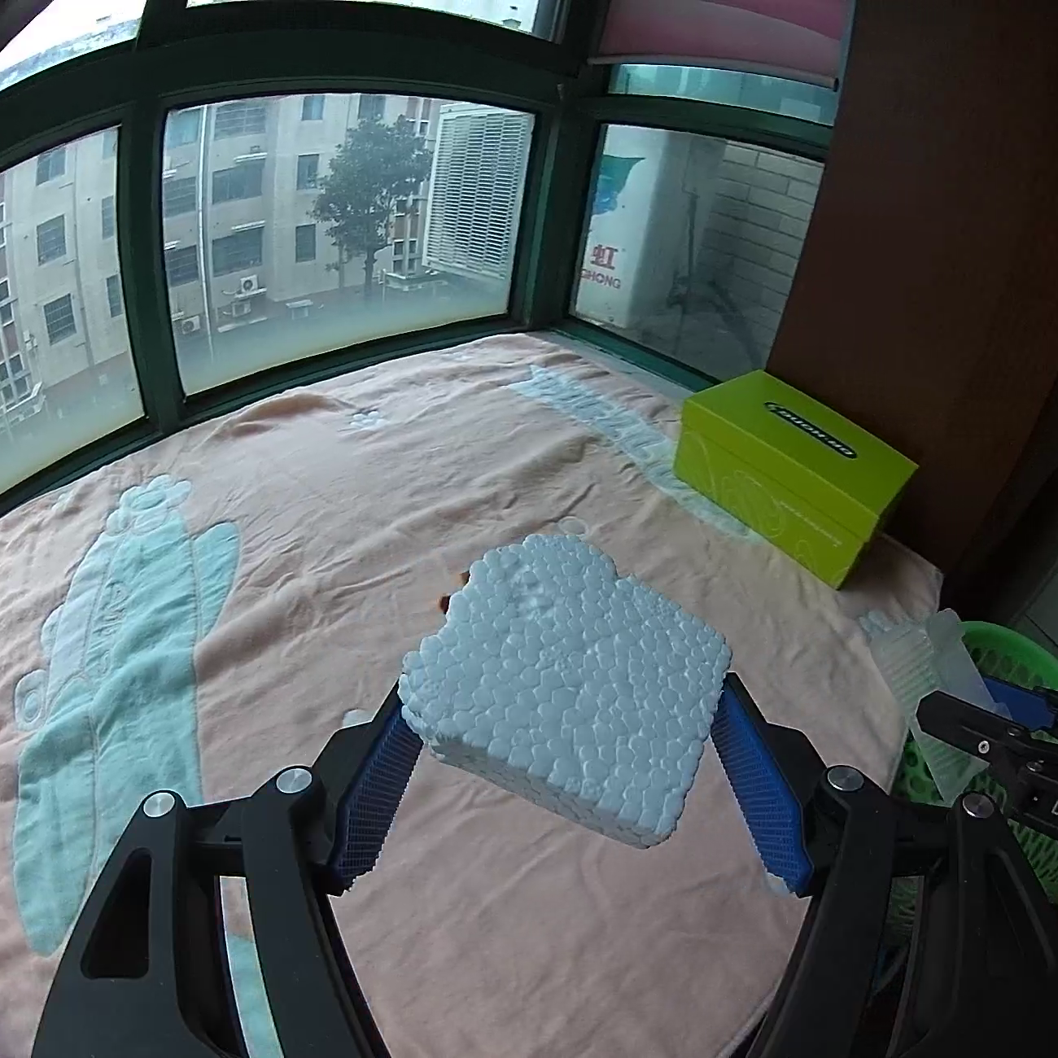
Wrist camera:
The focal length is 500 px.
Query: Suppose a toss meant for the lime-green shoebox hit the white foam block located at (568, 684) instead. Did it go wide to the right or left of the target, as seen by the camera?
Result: left
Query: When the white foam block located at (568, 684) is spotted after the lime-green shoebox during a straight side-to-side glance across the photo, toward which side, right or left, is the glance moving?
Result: left
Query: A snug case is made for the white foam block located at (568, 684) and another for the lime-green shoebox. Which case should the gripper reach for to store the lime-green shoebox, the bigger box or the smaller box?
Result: the bigger box
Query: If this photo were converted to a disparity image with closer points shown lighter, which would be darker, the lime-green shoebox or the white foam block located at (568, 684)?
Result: the lime-green shoebox
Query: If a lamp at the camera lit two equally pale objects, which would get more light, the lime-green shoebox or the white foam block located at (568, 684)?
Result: the white foam block
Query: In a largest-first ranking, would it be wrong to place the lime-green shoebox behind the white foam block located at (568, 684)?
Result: yes
